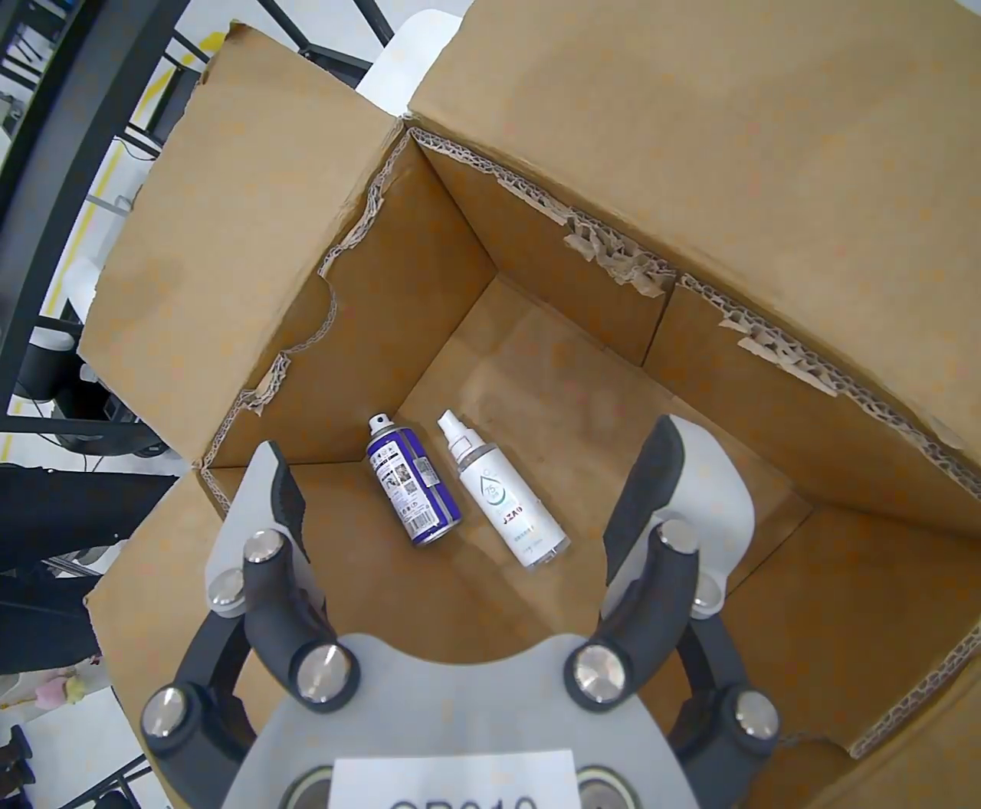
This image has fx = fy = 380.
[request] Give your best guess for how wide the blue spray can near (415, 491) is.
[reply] 4.2 cm
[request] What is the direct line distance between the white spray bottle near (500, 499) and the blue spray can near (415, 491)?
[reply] 6.7 cm
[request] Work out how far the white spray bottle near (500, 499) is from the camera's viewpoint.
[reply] 26.4 cm
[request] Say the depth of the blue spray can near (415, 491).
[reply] 28.6 cm
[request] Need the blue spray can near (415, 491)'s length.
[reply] 11.6 cm
